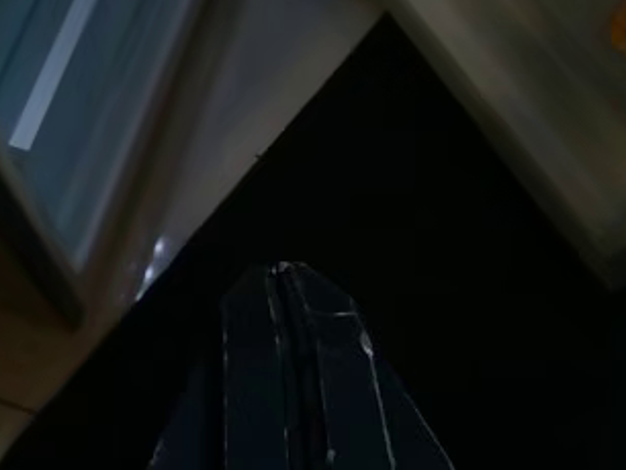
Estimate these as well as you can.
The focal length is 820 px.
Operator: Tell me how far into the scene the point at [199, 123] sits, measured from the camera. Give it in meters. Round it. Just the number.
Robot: 0.74
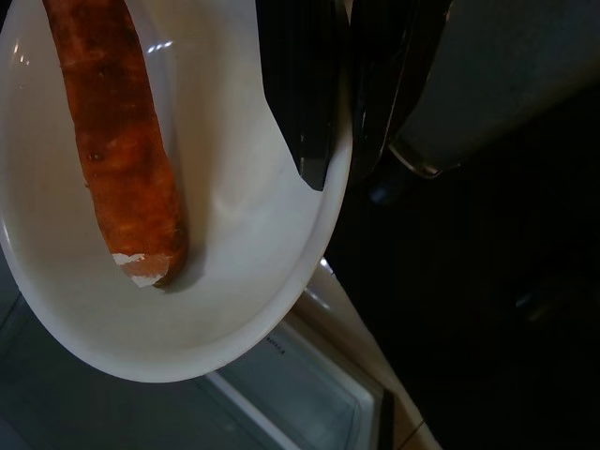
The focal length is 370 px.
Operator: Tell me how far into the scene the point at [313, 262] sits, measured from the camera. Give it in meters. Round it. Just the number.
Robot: 0.09
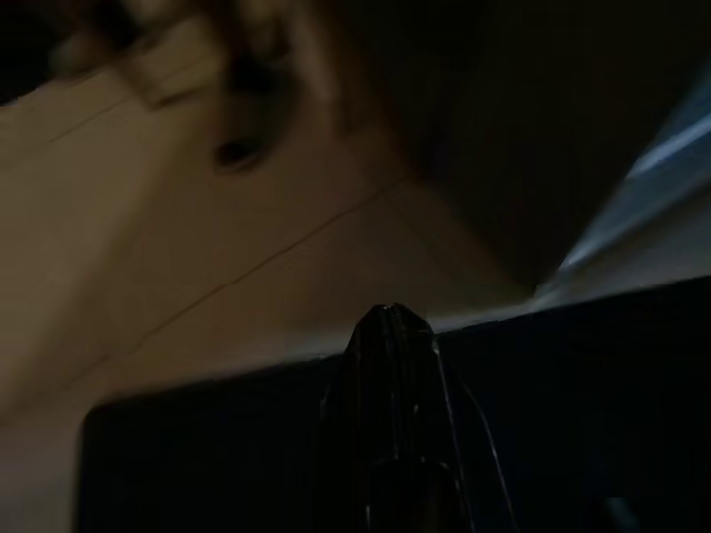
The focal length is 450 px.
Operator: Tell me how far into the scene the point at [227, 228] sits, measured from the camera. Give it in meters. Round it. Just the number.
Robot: 0.84
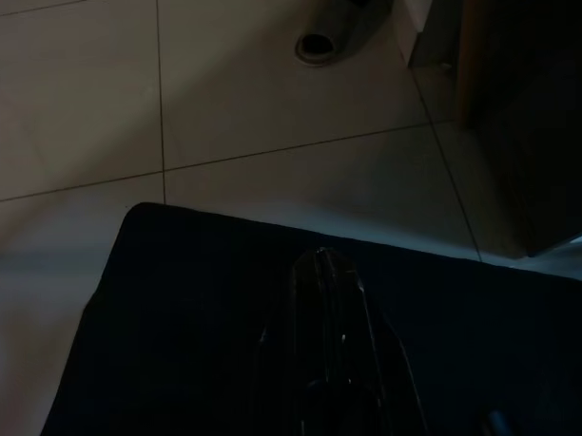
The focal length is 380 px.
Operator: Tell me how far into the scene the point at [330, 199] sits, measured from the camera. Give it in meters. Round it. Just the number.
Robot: 0.78
